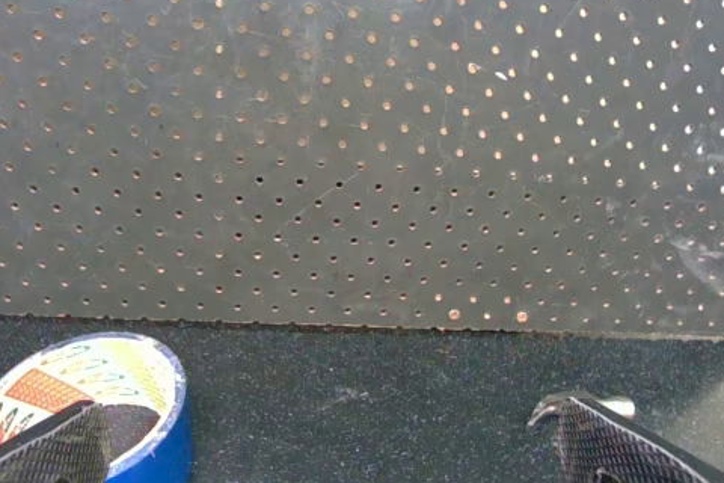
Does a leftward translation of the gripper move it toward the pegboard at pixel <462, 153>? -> No.
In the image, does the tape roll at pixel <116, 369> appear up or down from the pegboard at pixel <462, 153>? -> Down.
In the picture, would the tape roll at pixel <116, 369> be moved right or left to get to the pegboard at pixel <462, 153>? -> Right.
